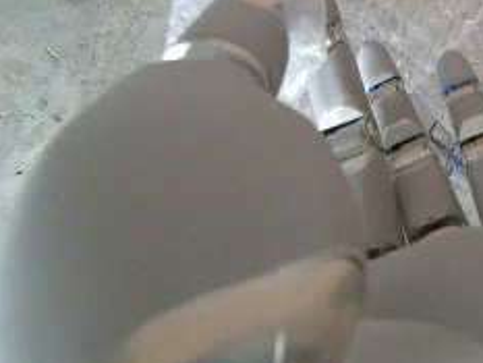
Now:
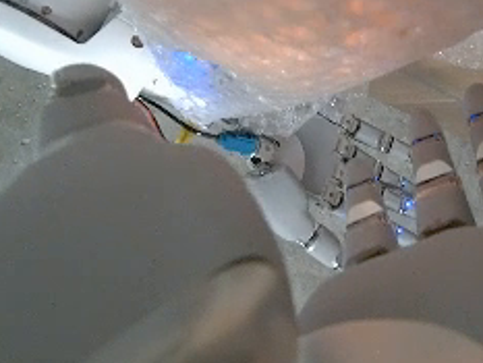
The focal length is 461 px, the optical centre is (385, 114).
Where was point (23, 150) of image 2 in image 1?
out of view
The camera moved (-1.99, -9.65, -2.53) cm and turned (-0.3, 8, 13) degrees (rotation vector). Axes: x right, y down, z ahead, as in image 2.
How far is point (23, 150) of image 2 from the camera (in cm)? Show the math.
Same point in image 1: out of view, so can't triangulate
Depth ≈ 60.2 cm
